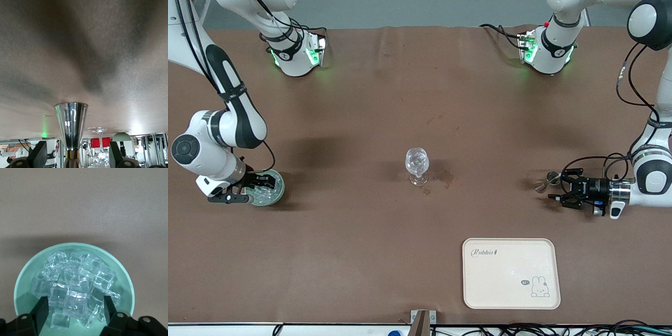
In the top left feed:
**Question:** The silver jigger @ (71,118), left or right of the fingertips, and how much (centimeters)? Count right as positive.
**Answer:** -0.6

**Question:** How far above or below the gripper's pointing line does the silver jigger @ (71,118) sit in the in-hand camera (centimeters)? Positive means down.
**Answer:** -3.8

